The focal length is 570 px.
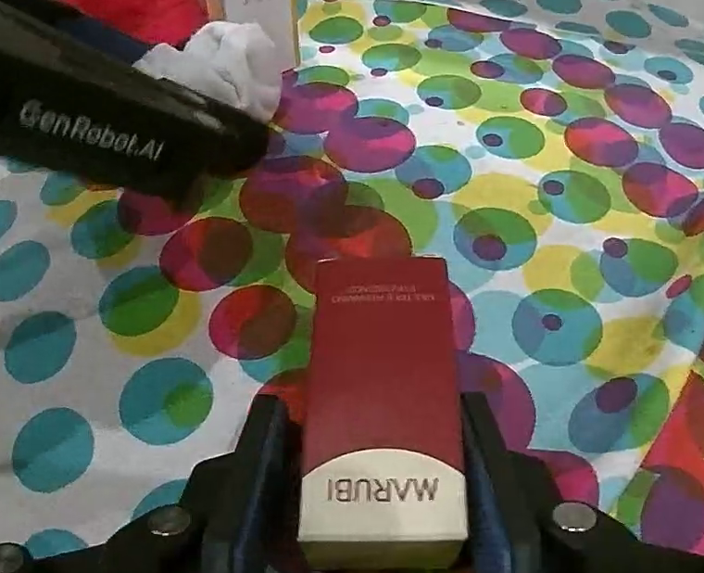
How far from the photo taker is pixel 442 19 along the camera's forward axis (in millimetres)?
243

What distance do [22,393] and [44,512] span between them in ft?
0.119

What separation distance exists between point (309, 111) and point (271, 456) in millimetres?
141

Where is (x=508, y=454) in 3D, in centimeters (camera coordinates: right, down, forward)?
(2.7, 2.9, 9.3)

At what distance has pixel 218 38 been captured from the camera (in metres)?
0.181

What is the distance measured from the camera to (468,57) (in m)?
0.224

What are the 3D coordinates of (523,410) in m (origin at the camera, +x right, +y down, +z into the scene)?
(0.041, 0.030, 0.130)

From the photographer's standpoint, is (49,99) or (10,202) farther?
(10,202)

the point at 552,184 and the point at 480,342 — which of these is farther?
the point at 552,184

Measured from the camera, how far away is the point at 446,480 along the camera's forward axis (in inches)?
3.63

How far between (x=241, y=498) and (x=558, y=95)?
0.190 m

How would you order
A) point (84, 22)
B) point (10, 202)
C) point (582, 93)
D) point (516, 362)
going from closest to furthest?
point (516, 362) < point (84, 22) < point (10, 202) < point (582, 93)

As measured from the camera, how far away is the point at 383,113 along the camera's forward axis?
0.201 metres

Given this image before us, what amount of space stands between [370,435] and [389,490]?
0.011m

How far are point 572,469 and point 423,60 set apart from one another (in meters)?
0.174

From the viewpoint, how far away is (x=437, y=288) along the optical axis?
0.385 ft

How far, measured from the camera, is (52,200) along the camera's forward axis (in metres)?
0.184

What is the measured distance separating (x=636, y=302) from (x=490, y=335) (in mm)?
43

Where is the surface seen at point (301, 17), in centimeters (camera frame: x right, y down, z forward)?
(-2.5, -12.8, 25.1)

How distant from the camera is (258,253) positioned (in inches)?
6.46

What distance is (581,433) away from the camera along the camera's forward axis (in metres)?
0.121

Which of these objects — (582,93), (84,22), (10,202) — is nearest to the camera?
(84,22)

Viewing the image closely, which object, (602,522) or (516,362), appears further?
(516,362)
